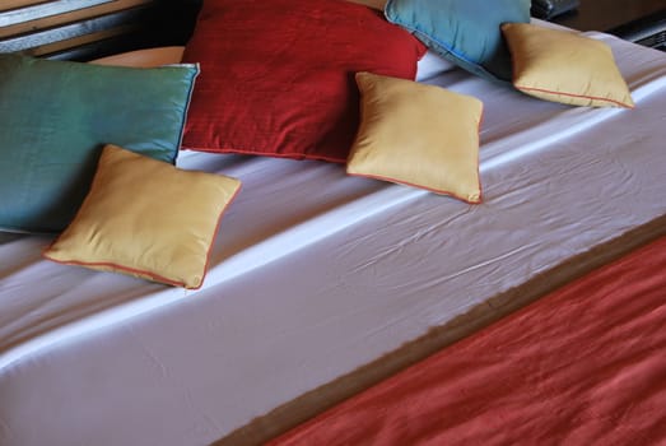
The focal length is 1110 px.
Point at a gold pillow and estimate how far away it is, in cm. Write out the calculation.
Location: (145, 219)
Opposite edges: (46, 250), (232, 199)
Size in the image = √((232 − 46)² + (250 − 199)²) = 193 px
Physical size ≈ 37.0 cm
Distance from the camera = focal length × physical size ÷ size in the image = 1110 × 37.0 ÷ 193 = 212.8 cm
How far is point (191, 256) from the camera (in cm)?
209.0
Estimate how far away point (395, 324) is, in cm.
201.0
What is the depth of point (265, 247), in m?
2.166
